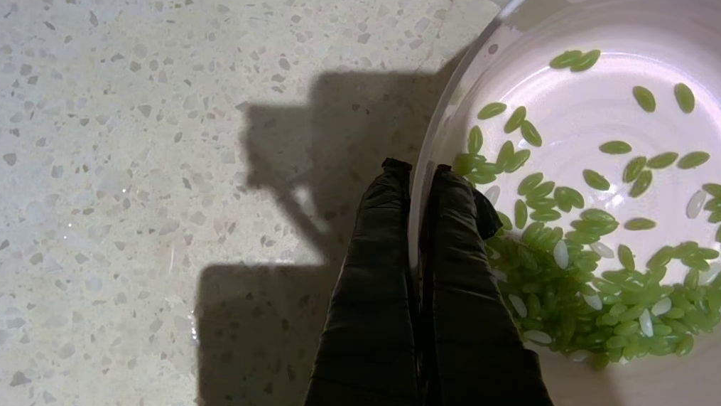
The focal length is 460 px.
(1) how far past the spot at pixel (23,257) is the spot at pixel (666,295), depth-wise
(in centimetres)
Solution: 2.8 centimeters.
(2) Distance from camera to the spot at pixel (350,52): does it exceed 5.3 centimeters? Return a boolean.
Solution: True
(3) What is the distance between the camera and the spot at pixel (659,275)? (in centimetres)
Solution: 14.7 centimeters.
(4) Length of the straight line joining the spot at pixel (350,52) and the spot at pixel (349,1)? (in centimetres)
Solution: 1.5 centimeters.
